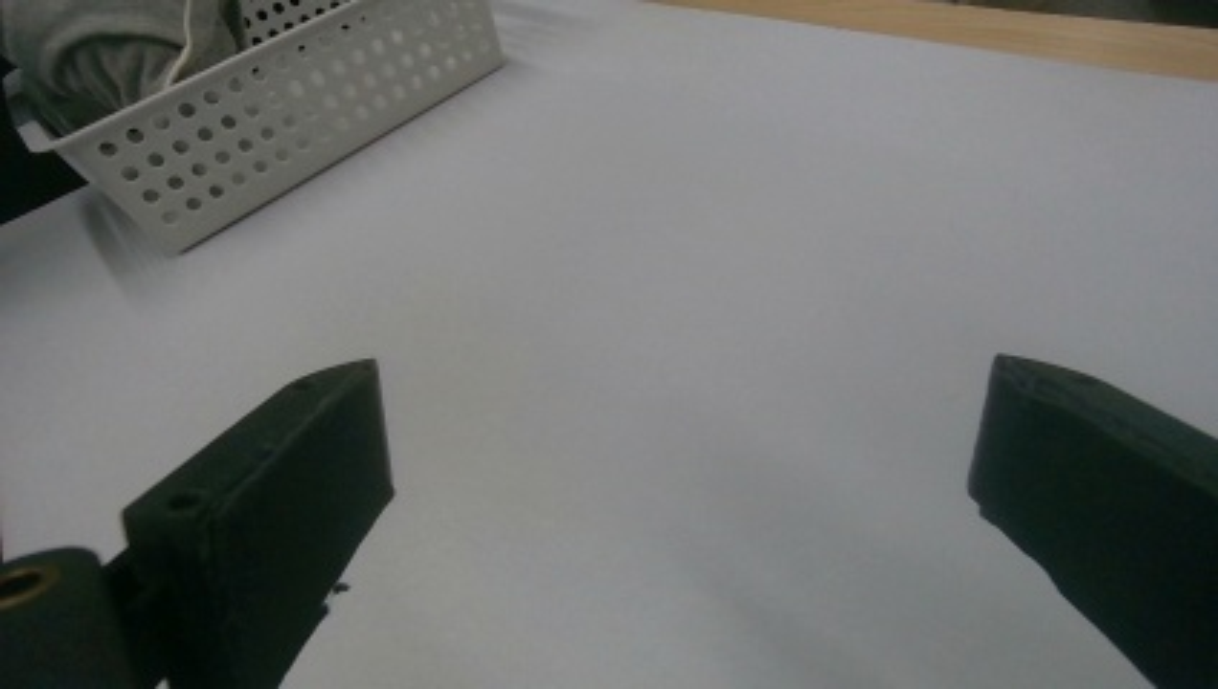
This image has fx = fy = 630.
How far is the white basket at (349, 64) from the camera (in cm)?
38.5
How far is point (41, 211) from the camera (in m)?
0.484
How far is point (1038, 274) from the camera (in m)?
0.228
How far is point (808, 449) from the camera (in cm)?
20.1
